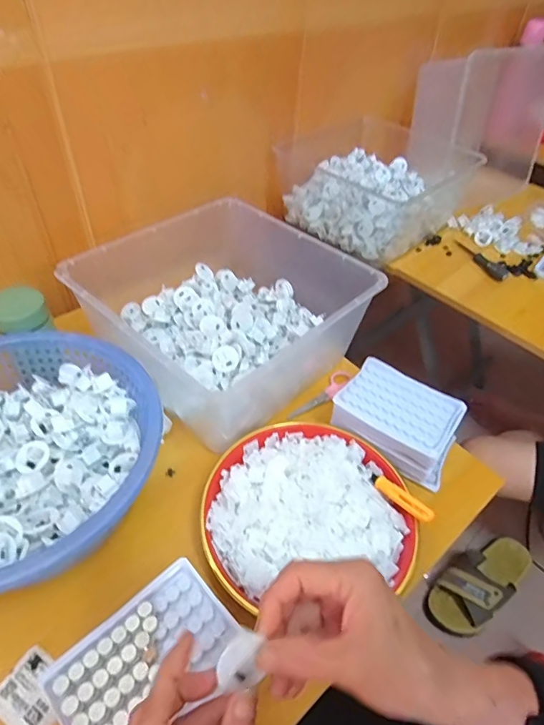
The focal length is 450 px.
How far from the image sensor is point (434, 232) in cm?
90.3

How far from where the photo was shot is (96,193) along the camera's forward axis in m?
0.66

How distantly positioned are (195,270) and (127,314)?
0.13 m

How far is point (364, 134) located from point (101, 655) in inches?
39.42

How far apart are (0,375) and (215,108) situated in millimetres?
542

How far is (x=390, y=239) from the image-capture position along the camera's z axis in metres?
0.85

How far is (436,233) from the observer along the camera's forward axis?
2.973 ft

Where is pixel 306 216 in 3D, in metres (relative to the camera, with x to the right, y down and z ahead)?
(0.067, -0.287, 0.873)

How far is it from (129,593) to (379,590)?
1.128 feet

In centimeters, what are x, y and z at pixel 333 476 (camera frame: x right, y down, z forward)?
(6.6, 12.3, 48.0)

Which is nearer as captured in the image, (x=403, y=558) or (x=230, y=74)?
(x=403, y=558)

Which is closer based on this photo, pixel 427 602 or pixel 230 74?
pixel 230 74

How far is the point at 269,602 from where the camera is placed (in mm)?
259

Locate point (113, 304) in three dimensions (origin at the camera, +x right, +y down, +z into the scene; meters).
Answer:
(-0.221, -0.081, 0.621)

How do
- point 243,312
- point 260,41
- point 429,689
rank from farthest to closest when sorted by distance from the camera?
1. point 260,41
2. point 243,312
3. point 429,689

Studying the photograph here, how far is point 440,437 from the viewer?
0.50m

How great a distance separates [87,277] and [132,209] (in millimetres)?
214

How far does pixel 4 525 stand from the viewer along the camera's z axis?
379 millimetres

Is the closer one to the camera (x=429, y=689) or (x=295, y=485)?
(x=429, y=689)

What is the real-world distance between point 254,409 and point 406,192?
604mm

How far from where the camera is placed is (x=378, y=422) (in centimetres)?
50.9

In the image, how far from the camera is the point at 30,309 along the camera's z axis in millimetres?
512

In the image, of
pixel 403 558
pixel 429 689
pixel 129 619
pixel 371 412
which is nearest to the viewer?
pixel 429 689
